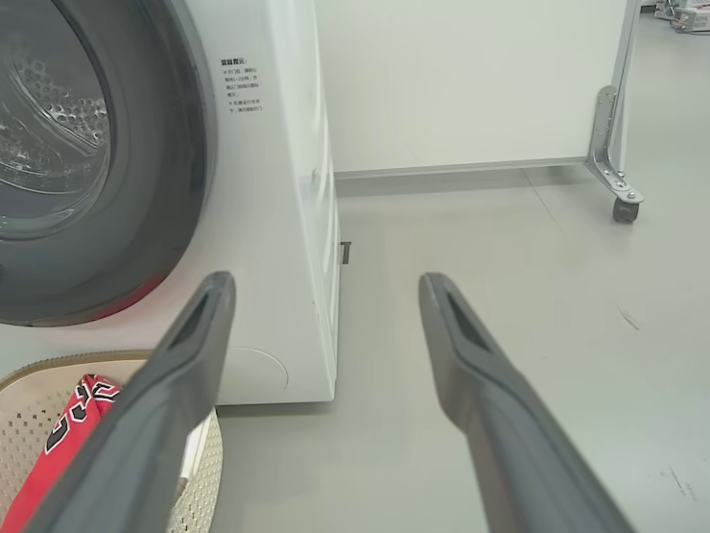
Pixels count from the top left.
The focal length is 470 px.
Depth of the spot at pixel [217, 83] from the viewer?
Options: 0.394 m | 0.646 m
0.394 m
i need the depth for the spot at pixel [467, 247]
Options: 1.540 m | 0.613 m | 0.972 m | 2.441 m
0.972 m
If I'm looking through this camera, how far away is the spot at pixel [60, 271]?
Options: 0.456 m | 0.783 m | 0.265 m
0.456 m
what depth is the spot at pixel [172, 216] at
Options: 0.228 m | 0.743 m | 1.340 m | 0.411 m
0.411 m
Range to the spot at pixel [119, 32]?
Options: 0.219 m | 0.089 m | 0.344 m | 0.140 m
0.344 m
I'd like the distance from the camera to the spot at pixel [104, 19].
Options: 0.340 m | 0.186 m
0.340 m
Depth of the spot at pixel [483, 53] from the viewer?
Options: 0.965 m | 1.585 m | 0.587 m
0.965 m
